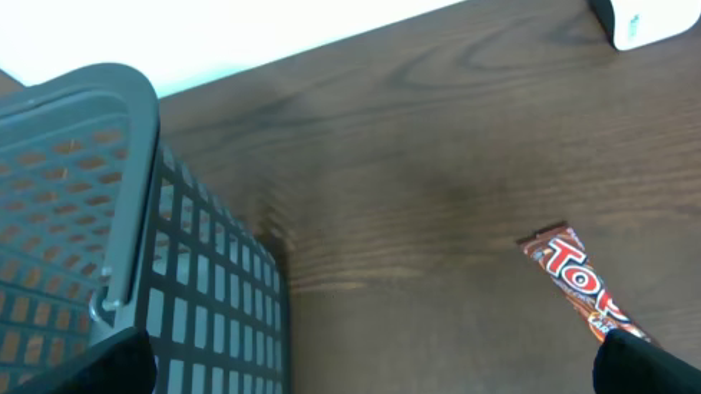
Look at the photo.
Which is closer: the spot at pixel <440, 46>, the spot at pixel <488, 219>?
the spot at pixel <488, 219>
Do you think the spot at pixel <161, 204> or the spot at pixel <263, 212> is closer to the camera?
the spot at pixel <161, 204>
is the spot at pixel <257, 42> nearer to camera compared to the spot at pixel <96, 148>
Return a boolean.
false
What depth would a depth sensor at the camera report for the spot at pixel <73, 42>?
64.5 centimetres
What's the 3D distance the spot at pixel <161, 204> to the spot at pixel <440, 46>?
42.6 centimetres
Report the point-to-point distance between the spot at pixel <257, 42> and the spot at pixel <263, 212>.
25.6 centimetres
